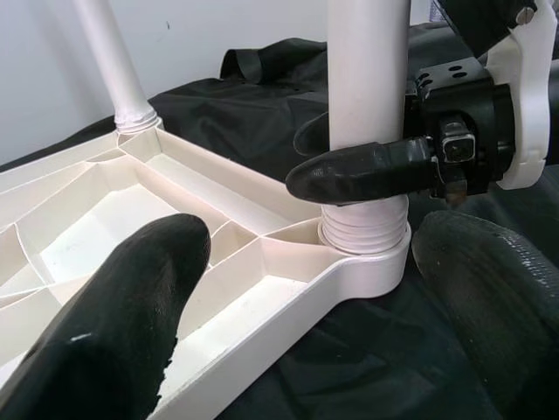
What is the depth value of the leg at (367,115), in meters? Estimated at 0.160 m.
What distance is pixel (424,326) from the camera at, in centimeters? Close to 18.2 cm.
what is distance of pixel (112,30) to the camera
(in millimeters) 373 mm from the camera.
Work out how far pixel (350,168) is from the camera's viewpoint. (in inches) It's roughly 5.9 in from the lens.
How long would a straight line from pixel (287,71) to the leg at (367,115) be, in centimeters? That's roughly 52.0 cm.
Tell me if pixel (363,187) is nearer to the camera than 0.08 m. Nope
